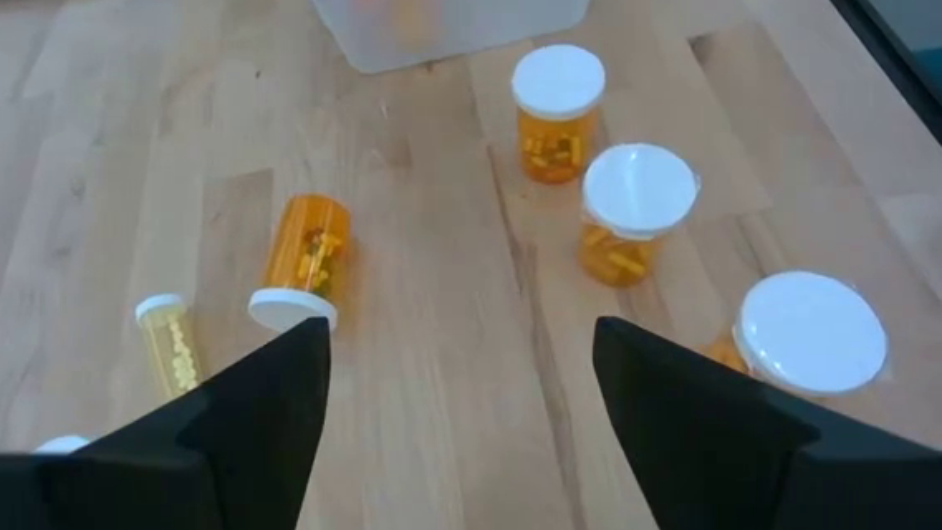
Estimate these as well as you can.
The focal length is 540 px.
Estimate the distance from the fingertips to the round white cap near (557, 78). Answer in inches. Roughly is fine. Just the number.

8

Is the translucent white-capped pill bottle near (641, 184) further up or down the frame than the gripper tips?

up

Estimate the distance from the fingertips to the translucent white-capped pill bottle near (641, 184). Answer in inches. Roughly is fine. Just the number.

6

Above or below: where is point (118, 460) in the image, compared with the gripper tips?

below

